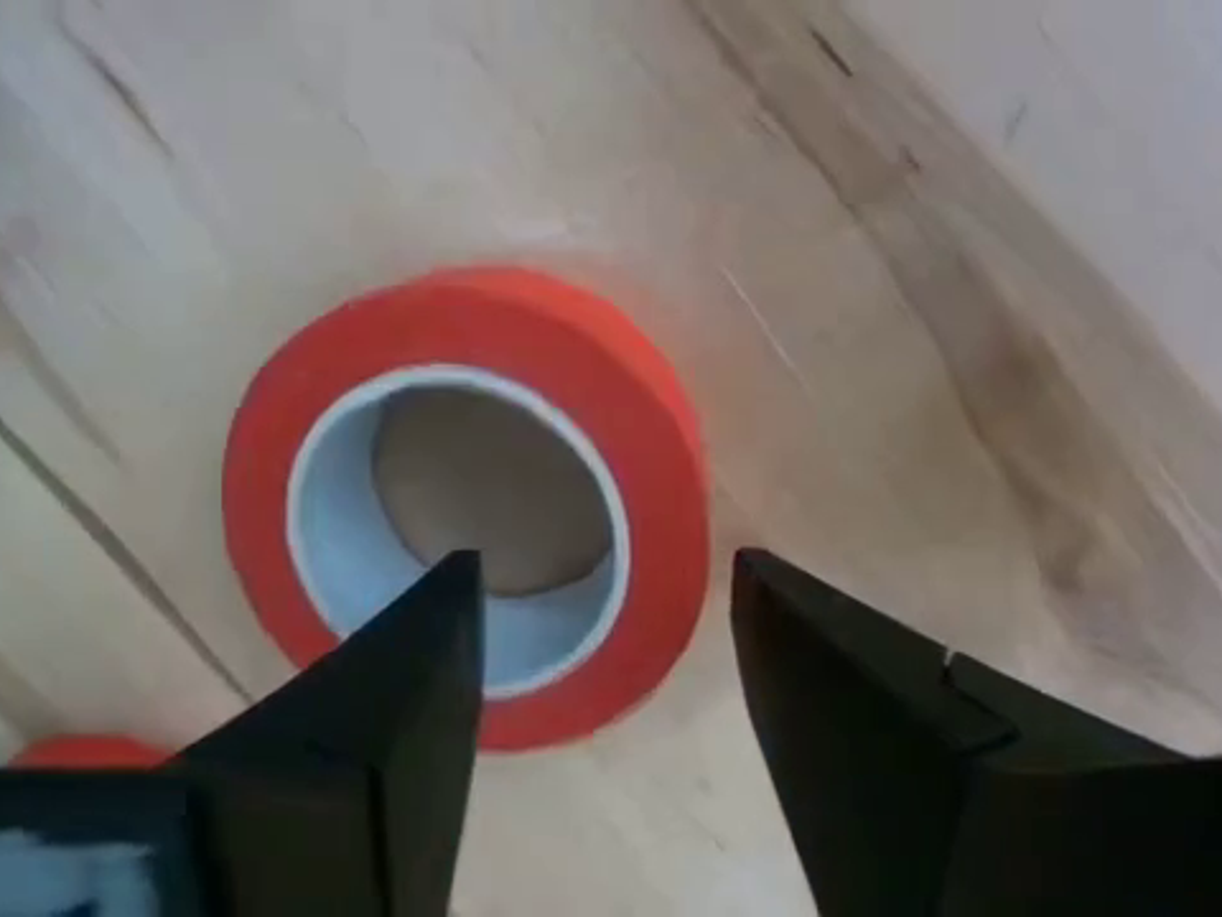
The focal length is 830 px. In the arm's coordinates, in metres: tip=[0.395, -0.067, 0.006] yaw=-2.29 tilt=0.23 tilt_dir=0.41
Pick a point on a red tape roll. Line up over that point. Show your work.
Red tape roll: pixel (497, 332)
Going straight down, the gripper lands at: (629, 602)
Error right in the image ≈ -0.012 m
Error up in the image ≈ 0.038 m
Image right, in the arm's axes = (cos(yaw), sin(yaw)) = (cos(-2.29), sin(-2.29)) = (-0.659, -0.752)
Image up, in the arm's axes = (-sin(yaw), cos(yaw)) = (0.752, -0.659)
Move = error right × image right + error up × image up = -0.012 × (-0.659, -0.752) + 0.038 × (0.752, -0.659) = (0.036, -0.016) m
Target = tip + move = (0.395, -0.067) + (0.036, -0.016) = (0.431, -0.083) m
Length of the move = √(0.036² + (-0.016)²) = 0.039 m
Lined up before the move (within 0.02 m)? 0.039 ≥ 0.02, so no
